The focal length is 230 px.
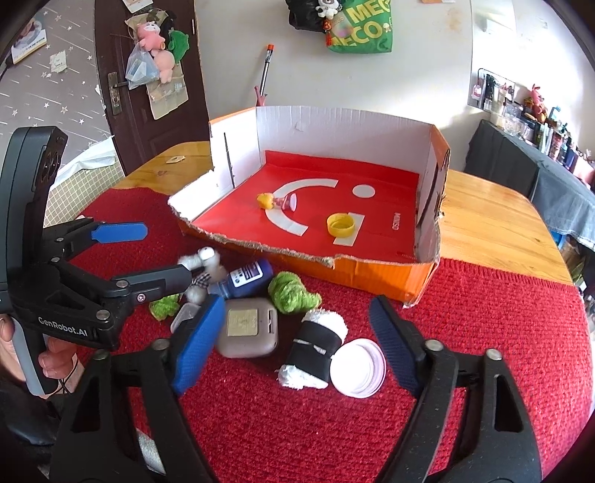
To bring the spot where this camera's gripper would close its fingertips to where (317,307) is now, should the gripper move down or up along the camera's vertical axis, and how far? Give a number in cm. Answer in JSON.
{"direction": "down", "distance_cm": 2.2}

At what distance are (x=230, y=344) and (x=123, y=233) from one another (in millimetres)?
138

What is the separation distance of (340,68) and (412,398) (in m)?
1.388

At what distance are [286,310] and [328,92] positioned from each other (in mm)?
1336

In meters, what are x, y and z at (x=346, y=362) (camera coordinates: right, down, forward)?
(0.033, 0.083, 0.134)

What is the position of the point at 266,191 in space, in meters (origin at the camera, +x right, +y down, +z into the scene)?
(-0.043, -0.066, 0.323)

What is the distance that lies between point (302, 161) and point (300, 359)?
0.994 feet

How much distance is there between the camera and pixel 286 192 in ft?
1.046

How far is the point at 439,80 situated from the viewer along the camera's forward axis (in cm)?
81.6

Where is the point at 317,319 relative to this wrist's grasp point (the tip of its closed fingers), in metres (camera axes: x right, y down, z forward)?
(0.014, 0.022, 0.025)

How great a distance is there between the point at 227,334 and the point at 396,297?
0.449 ft

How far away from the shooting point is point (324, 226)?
258mm

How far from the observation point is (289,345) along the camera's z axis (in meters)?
0.160

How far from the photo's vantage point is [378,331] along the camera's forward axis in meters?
0.094

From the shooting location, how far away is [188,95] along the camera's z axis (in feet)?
4.266

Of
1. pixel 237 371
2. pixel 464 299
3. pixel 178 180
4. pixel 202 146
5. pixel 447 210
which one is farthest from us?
pixel 202 146

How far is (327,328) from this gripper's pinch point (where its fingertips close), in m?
0.040

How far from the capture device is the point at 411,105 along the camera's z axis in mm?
990

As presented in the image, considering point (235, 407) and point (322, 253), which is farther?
point (322, 253)

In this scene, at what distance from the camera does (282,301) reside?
0.166 m

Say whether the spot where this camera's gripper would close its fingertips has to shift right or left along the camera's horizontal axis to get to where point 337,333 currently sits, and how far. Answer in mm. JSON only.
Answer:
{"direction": "right", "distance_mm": 28}

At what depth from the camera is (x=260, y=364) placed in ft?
0.490

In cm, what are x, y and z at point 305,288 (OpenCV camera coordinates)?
(0.9, 4.6, 20.0)

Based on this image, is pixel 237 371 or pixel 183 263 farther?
pixel 183 263

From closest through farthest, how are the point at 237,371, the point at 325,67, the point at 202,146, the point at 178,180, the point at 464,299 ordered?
the point at 237,371
the point at 464,299
the point at 178,180
the point at 202,146
the point at 325,67

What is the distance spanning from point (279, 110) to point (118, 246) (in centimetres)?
32.2

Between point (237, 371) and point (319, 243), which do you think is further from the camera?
point (319, 243)
